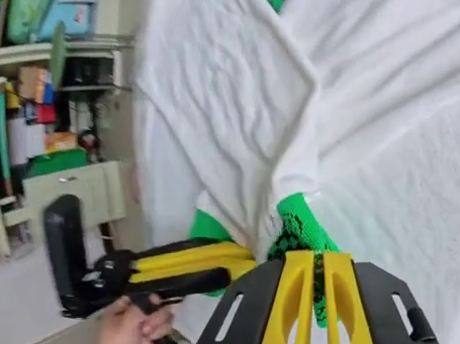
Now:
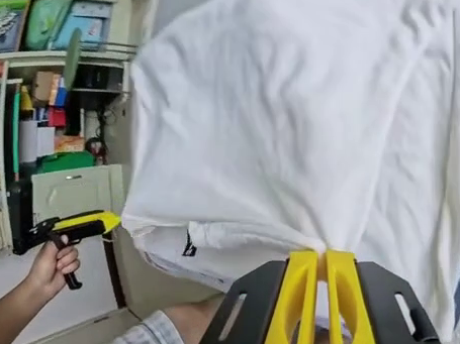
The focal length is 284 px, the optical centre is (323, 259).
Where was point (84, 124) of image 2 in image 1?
[74, 119]
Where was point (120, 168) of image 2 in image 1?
[117, 167]
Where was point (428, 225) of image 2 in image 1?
out of view
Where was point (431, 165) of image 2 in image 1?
out of view
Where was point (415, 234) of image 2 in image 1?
out of view
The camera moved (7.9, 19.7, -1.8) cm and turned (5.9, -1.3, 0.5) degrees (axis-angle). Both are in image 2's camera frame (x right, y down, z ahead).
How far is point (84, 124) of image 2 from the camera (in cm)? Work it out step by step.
Same point in image 1: (74, 119)
Lens distortion: too large to triangulate
Estimated depth ≈ 166.2 cm
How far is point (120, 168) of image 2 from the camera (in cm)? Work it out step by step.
Same point in image 1: (117, 167)
Lens distortion: too large to triangulate
Estimated depth ≈ 168.2 cm
